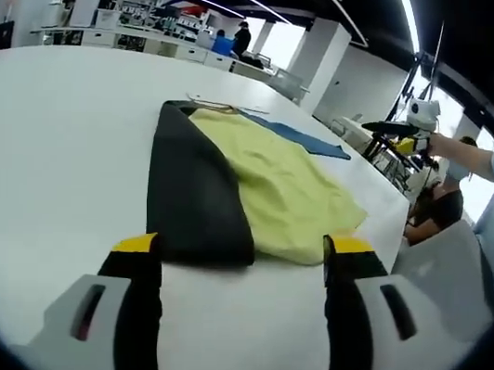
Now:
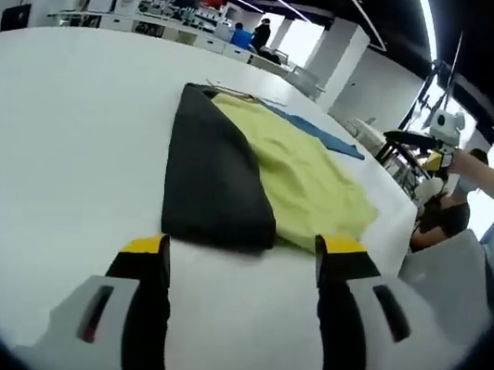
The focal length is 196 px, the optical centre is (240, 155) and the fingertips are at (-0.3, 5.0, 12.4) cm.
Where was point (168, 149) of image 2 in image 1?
[148, 171]
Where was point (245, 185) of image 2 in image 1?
[223, 204]
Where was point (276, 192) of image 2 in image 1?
[256, 207]
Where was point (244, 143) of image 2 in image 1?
[222, 160]
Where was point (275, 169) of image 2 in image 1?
[255, 183]
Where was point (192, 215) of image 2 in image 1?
[172, 237]
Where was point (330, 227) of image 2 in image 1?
[313, 237]
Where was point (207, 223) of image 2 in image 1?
[187, 244]
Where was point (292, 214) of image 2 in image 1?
[272, 229]
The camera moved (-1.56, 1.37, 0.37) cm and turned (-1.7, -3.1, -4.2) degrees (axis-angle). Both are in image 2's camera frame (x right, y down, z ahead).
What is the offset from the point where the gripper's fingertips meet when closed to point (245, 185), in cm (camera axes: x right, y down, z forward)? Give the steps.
Match in image 1: (223, 204)
Lens distortion: small
Corrected for the turn = (223, 204) rotated by (1.7, 3.1, 4.2) degrees = (230, 197)
Parallax in x = 230 - 245 = -15 px
Pixels from centre = 230 - 240 = -10 px
Depth = (focal length × move right - pixels from centre × move ahead) / parallax = (196 × (-1.56) - (-10) × 0.37) / (-15) = (-305.76 - (-3.7)) / (-15) = -302.06 / (-15) = 20.1 cm
Right of the camera ≈ 0.6 cm
Down from the camera ≈ 3.2 cm
Offset = (right, down, depth) - fingertips = (0.6, 3.2, 20.1) - (-0.3, 5.0, 12.4) = (0.9, -1.8, 7.7) cm
Between the fingers? no
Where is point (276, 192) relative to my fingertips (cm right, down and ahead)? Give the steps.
Match in image 1: (256, 207)
Lens distortion: small
Corrected for the turn = (256, 207) rotated by (1.7, 3.1, 4.2) degrees = (263, 203)
Parallax in x = 263 - 276 = -13 px
Pixels from centre = 263 - 240 = 23 px
Depth = (focal length × move right - pixels from centre × move ahead) / parallax = (196 × (-1.56) - 23 × 0.37) / (-13) = (-305.76 - 8.51) / (-13) = -314.27 / (-13) = 24.2 cm
Right of the camera ≈ 4.6 cm
Down from the camera ≈ 4.7 cm
Offset = (right, down, depth) - fingertips = (4.6, 4.7, 24.2) - (-0.3, 5.0, 12.4) = (4.9, -0.3, 11.8) cm
Between the fingers? no
